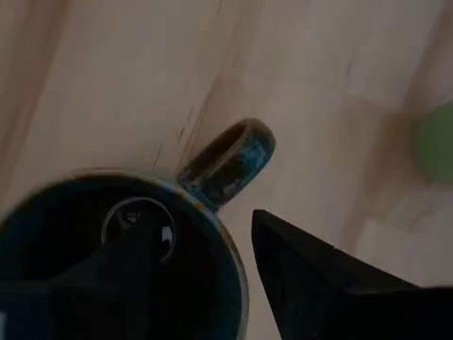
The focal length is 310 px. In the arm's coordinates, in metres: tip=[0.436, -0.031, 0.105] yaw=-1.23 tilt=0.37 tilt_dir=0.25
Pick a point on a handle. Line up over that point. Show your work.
Handle: pixel (222, 180)
Going straight down, the gripper lands at: (192, 202)
Gap right in the picture ~ 0.004 m
Gap up in the picture ~ 0.015 m
Picture right, in the arm's axes = (cos(yaw), sin(yaw)) = (cos(-1.23), sin(-1.23)) = (0.334, -0.942)
Picture up, in the arm's axes = (-sin(yaw), cos(yaw)) = (0.942, 0.334)
Move = gap right * picture right + gap up * picture up = 0.004 * (0.334, -0.942) + 0.015 * (0.942, 0.334) = (0.015, 0.001) m
Target = tip + move = (0.436, -0.031) + (0.015, 0.001) = (0.451, -0.030) m
Distance to move = sqrt(0.015**2 + 0.001**2) = 0.015 m
Already lined up (within 0.02 m)? 0.015 < 0.02, so yes
